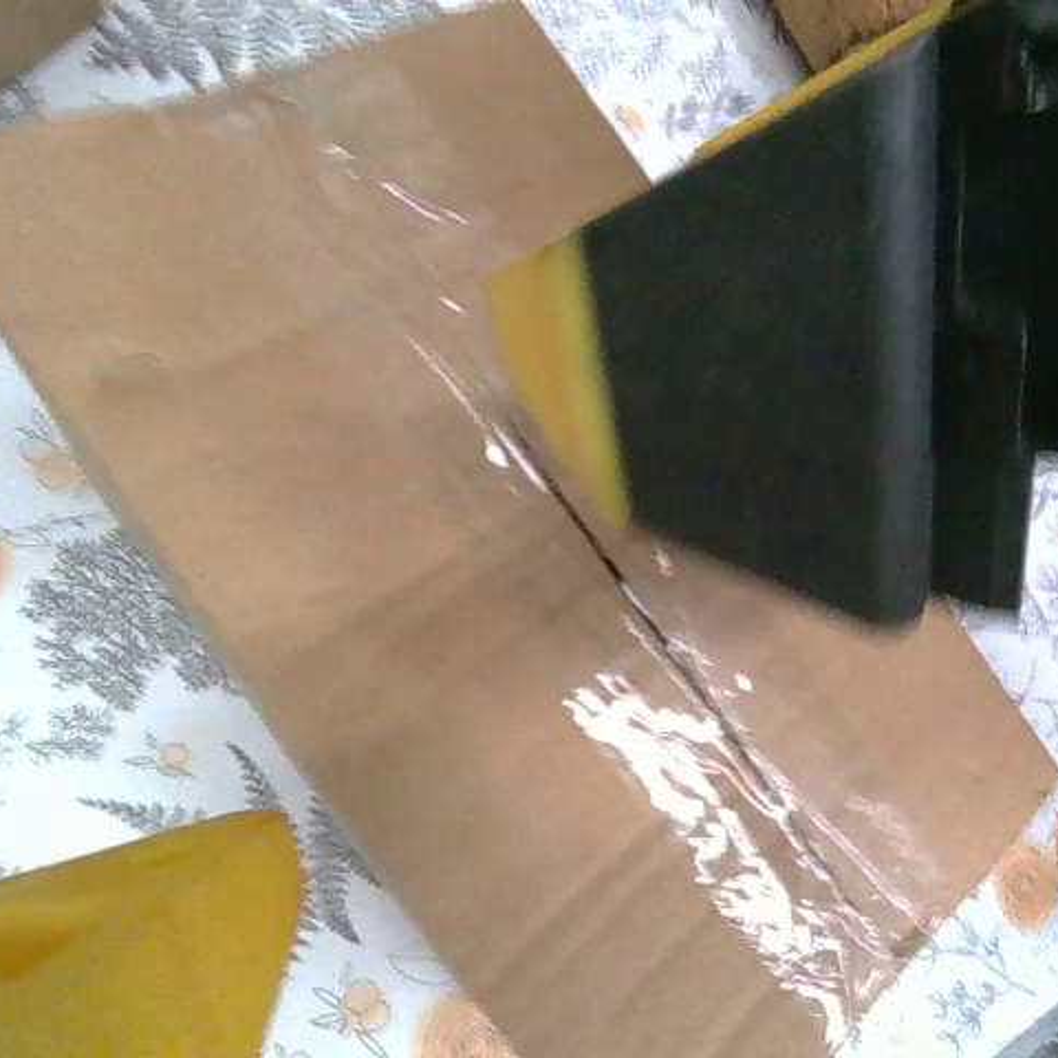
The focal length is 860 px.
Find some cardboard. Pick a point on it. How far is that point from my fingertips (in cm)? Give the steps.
Where the fingertips would meet: at (674, 844), depth ~ 9.4 cm
Cardboard: at (677, 832), depth ~ 16.6 cm
Forward = object depth - fingertip depth = 16.6 - 9.4 = 7.2 cm
Right of the fingertips ~ 0.2 cm
Down from the fingertips ~ 2.4 cm
Distance = sqrt(forward**2 + right**2 + down**2) = sqrt(7.2**2 + 0.2**2 + 2.4**2) = 7.6 cm
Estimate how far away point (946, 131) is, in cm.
7.8
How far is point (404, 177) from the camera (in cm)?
18.0
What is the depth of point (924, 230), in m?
0.077
